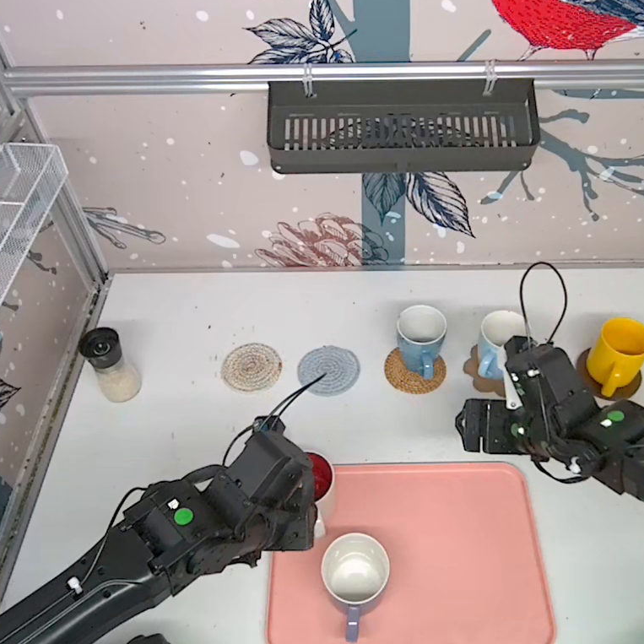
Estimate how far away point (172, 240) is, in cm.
122.6
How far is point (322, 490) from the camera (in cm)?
85.1
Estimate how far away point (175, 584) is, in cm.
50.3
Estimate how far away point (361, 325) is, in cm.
115.3
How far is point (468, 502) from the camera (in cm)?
91.2
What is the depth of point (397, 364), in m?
1.077
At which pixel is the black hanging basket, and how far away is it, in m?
(398, 128), 1.073 m
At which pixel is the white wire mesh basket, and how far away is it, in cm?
(21, 179), 93.9 cm
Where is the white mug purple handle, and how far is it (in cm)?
(354, 570), 84.6 cm
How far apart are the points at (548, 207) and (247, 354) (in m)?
0.634
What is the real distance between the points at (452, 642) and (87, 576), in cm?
51.1
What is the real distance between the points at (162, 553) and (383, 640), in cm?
42.3
